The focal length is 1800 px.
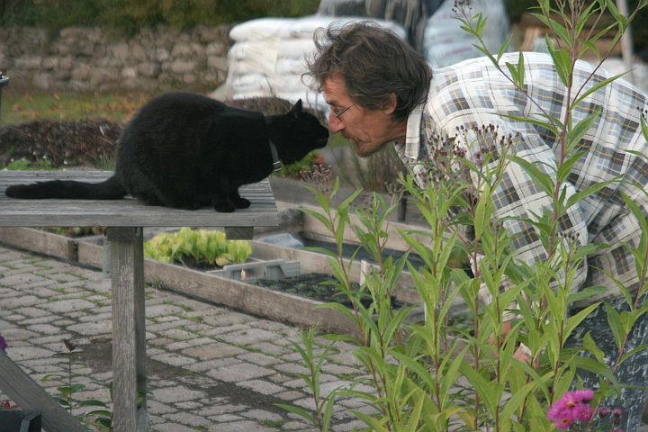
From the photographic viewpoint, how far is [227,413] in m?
8.05

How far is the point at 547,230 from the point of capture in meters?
3.97

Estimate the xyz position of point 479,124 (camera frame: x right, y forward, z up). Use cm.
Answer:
(43, 502, 26)

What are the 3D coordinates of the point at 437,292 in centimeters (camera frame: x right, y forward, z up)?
(24, 373, -16)

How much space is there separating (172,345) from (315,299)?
1179mm

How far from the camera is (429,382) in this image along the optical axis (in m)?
3.74

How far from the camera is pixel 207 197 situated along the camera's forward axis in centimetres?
637

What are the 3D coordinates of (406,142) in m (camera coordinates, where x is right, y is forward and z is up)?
(0.26, 5.58, 0.23)

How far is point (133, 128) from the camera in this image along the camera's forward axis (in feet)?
21.5

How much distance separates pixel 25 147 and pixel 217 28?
15828mm

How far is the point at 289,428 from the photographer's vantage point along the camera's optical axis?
7.68 metres

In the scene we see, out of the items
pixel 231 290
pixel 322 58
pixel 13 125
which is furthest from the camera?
pixel 13 125

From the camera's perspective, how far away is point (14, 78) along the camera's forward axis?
37094mm

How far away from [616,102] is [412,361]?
1.92 meters

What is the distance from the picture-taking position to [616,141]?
525cm

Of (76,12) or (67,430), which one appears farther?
(76,12)

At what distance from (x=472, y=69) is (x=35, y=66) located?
3210cm

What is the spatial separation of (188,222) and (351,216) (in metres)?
7.64

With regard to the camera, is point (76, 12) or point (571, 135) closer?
point (571, 135)

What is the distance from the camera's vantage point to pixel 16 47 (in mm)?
37344

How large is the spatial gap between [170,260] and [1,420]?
6.96 meters

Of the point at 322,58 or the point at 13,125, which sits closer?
the point at 322,58

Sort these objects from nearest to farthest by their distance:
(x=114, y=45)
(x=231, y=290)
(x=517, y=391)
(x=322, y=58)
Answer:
1. (x=517, y=391)
2. (x=322, y=58)
3. (x=231, y=290)
4. (x=114, y=45)
